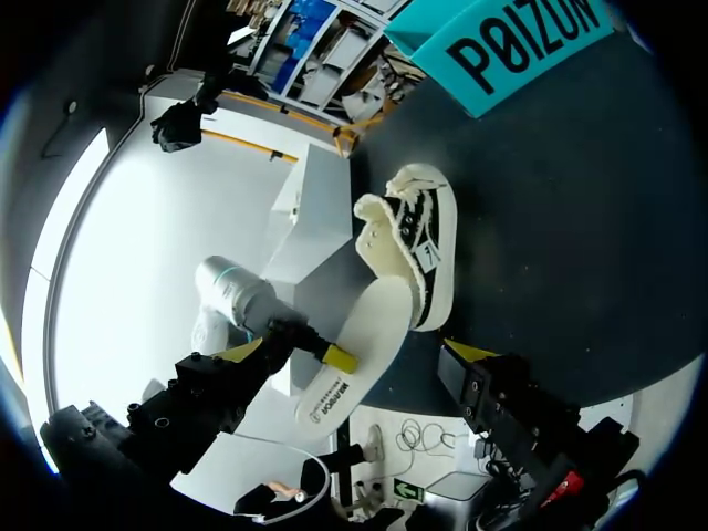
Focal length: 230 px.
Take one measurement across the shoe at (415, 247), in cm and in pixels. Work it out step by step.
Actual size ≈ 13.4 cm
Edges: (356, 247), (454, 247)
Size in the image = 454 − 356 = 98 px
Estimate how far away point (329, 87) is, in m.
1.803
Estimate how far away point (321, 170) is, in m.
0.587
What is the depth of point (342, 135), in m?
2.103
